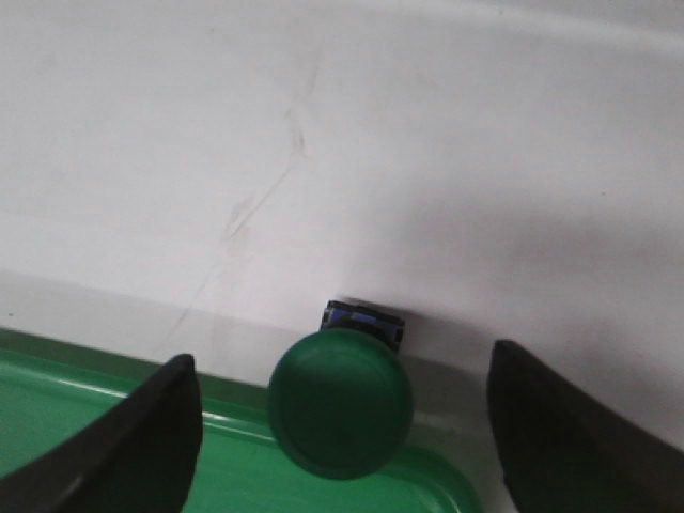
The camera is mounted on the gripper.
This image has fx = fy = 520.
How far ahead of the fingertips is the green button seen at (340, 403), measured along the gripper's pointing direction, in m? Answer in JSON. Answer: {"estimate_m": 0.02}
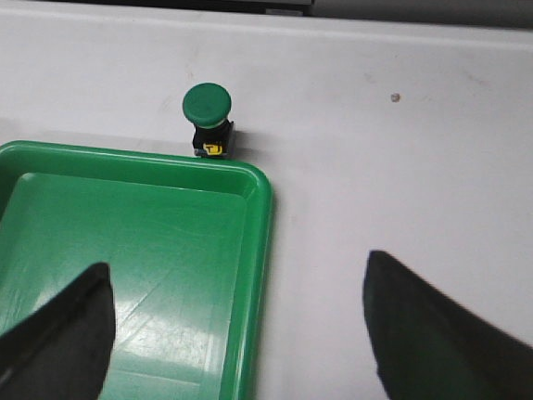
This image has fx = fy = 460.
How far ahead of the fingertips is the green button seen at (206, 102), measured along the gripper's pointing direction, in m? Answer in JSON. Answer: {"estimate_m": 0.25}
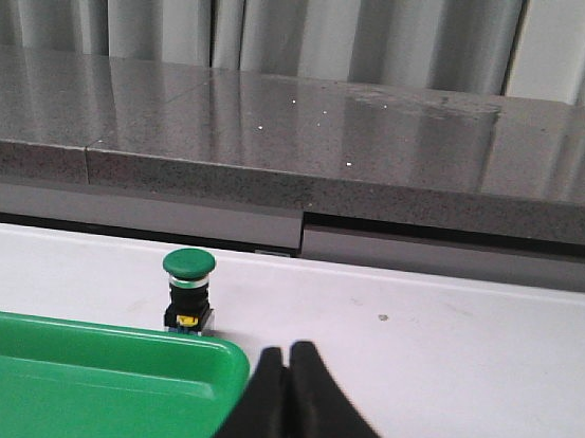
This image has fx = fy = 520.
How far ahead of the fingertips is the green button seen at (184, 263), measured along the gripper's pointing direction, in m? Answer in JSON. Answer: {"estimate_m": 0.25}
